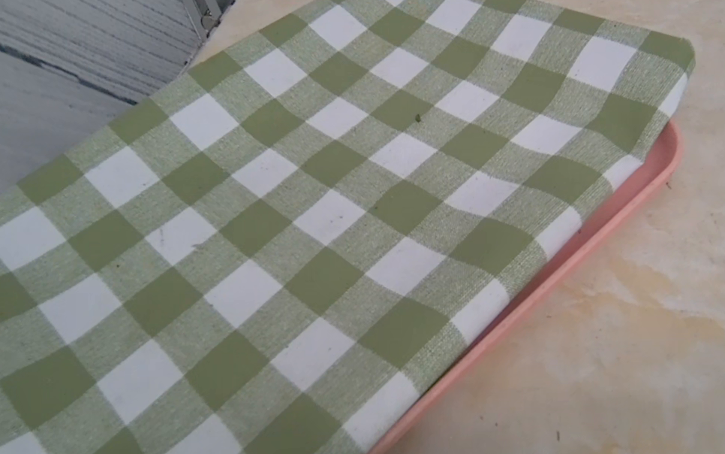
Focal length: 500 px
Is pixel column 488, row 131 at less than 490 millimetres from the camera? Yes
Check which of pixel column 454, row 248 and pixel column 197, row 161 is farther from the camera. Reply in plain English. Pixel column 197, row 161 is farther.
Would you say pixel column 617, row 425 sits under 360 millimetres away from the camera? Yes
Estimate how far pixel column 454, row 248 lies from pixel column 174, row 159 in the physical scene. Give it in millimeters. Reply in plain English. About 142 millimetres.
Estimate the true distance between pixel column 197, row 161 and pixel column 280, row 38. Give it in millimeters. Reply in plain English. They're about 93 millimetres apart.
